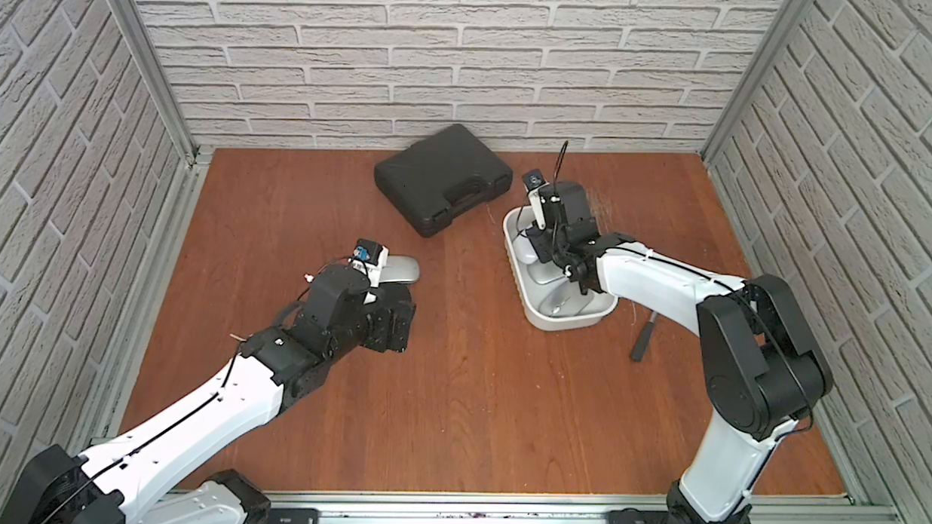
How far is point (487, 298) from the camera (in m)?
1.002
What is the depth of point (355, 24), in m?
1.027
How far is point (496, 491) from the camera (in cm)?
80.4
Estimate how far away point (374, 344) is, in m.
0.747
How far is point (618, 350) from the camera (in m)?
0.940
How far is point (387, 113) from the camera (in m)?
1.190
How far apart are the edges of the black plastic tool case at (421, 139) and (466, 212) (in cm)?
19.5
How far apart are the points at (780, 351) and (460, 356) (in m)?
0.505
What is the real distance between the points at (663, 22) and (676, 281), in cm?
63.5
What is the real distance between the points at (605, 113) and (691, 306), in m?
0.724
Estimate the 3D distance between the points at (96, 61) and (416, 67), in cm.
57.0
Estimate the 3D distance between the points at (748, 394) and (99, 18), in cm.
106.8
